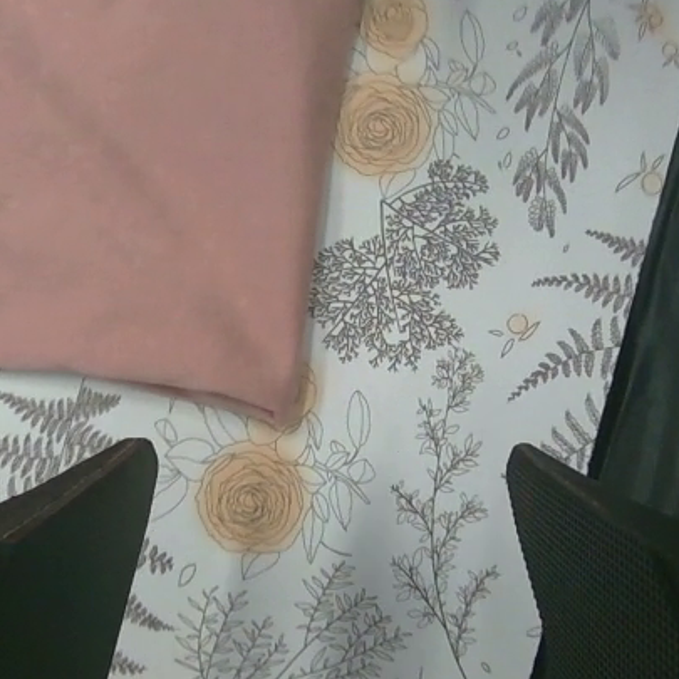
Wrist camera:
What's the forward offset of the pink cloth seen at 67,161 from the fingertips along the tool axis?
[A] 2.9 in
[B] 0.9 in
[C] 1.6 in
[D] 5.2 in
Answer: D
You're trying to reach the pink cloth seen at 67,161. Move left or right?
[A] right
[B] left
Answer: B
